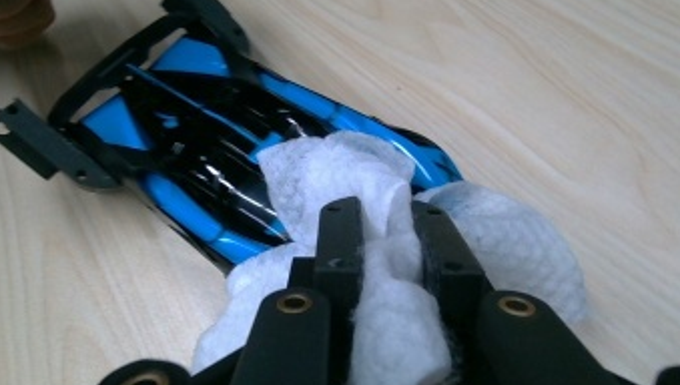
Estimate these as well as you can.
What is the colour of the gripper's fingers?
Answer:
The gripper's fingers are black.
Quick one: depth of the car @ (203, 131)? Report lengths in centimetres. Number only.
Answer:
14.5
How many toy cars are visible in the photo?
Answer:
There is one toy car visible.
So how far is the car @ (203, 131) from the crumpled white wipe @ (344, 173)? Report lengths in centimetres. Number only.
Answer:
6.7
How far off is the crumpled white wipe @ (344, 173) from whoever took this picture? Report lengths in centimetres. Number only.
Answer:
9.9
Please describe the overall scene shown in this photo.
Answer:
A black gripper is holding a crumpled, soft white cloth or tissue over a light wood-grain surface. A blue and black toy car lies beneath and beyond it. Part of a brown object is visible in the upper left corner.
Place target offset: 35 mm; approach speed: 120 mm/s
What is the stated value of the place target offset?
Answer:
The place target offset is 35 mm.
